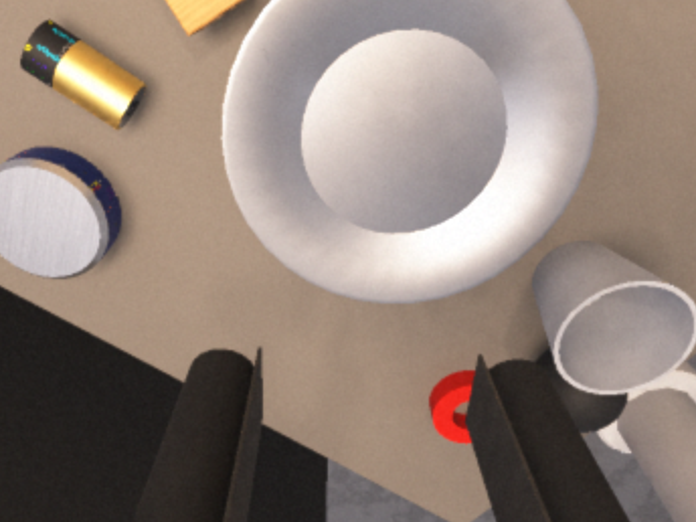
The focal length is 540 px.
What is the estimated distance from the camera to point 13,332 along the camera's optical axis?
2.181ft

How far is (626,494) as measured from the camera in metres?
1.870

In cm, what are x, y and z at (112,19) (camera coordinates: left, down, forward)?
(14.1, -14.3, 31.7)

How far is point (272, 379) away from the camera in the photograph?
44.6cm

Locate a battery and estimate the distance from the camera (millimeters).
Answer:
(81, 73), 300 millimeters

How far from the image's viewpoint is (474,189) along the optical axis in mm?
371

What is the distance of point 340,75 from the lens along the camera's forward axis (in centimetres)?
33.4

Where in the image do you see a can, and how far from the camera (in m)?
(49, 211), 0.333 m

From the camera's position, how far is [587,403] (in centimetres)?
38.3

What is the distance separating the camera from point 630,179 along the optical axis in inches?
14.84

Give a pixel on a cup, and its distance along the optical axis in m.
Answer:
(614, 324), 0.394 m

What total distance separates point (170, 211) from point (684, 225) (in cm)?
35.7

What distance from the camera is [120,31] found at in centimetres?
32.0

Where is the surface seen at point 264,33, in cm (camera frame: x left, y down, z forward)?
(4.9, -12.9, 30.9)

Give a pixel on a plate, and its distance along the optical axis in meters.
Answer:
[409, 116], 0.347 meters
